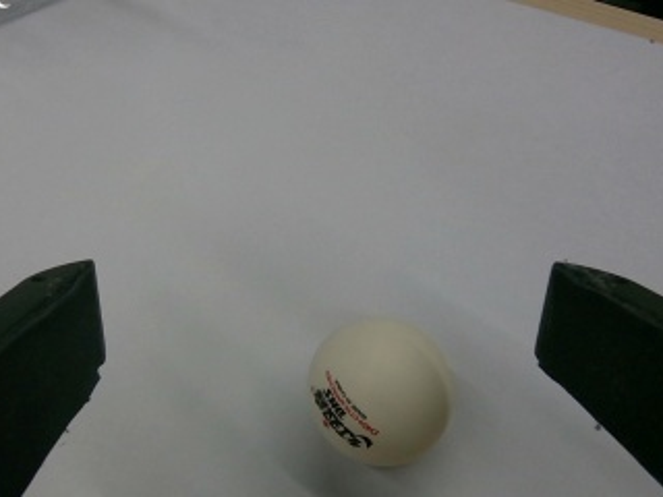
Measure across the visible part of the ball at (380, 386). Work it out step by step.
Physical size ≈ 3.6 cm
Edges: (380, 322), (380, 466)
Size in the image = 466 − 322 = 144 px
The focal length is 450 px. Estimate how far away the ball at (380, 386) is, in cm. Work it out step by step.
Depth = focal length × physical size ÷ size in the image = 450 × 3.6 ÷ 144 = 11.2 cm
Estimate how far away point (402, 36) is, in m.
0.278
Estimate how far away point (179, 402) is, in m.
0.144
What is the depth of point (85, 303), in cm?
7.9
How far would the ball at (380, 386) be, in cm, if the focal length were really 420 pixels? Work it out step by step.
Depth = focal length × physical size ÷ size in the image = 420 × 3.6 ÷ 144 = 10.5 cm
